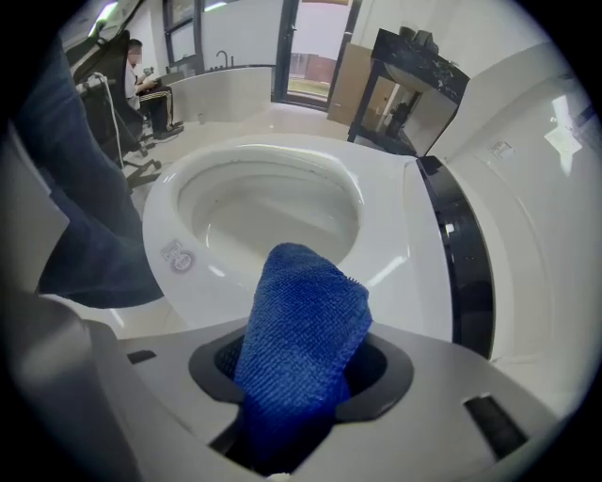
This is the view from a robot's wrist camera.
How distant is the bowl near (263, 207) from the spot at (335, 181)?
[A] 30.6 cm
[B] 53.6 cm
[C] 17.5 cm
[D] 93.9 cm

C

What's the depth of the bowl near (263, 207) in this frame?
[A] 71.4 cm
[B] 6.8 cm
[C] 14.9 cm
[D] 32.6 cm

D

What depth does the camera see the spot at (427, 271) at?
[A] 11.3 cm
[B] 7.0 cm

A

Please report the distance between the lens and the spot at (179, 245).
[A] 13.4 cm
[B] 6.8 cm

A

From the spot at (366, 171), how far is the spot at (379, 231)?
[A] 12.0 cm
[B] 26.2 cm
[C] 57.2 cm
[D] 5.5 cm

A

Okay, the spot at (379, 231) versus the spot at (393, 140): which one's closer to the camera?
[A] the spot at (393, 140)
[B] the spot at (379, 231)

B

